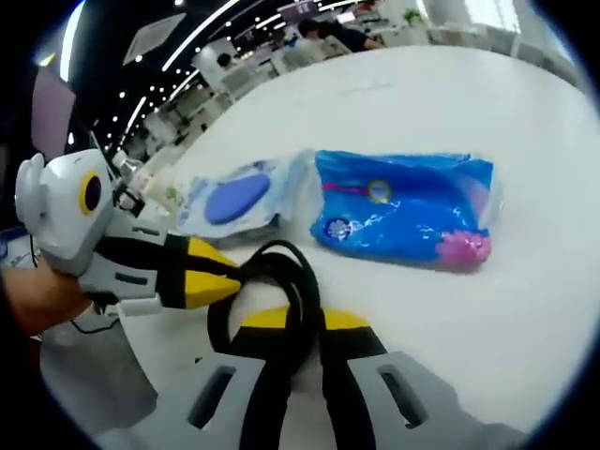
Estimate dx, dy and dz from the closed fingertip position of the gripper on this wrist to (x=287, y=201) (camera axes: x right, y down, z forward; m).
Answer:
(-0.026, -0.073, 0.041)

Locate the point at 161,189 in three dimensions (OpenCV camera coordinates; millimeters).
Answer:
(-234, -52, 265)

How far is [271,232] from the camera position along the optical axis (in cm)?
18.2

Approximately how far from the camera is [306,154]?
0.694 ft

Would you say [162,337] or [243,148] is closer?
[162,337]

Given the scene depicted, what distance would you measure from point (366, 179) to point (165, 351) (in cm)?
26.8

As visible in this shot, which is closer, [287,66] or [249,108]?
[249,108]

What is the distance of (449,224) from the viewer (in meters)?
0.100

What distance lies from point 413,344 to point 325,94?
445mm

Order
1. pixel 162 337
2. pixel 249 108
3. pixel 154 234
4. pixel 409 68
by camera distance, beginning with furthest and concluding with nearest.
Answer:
pixel 249 108, pixel 409 68, pixel 162 337, pixel 154 234

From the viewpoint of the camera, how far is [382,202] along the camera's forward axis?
13.6cm

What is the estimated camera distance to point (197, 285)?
0.119 meters

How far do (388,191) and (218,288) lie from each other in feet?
0.465

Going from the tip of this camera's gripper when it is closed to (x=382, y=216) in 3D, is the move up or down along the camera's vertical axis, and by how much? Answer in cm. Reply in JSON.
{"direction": "up", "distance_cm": 5.9}

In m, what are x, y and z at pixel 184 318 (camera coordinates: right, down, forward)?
(-0.127, 0.103, 0.165)

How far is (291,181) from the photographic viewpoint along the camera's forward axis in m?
0.184

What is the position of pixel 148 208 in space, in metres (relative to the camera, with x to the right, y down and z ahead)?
(-0.488, -0.040, 0.485)

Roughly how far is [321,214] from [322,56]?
2.179 metres

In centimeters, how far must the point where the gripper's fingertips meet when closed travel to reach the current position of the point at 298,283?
2.1

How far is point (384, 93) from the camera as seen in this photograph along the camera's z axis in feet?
0.885

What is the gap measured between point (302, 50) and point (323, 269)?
234.6 centimetres

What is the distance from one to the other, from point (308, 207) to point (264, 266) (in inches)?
2.62

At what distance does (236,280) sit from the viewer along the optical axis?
5.92 inches

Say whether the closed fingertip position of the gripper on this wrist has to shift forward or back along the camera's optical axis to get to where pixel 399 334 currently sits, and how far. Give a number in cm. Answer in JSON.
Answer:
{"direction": "back", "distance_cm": 3.6}

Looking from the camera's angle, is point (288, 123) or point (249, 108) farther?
point (249, 108)

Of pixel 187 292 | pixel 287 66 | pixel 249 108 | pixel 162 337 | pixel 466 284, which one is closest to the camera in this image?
pixel 466 284

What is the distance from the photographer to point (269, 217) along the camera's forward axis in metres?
0.168
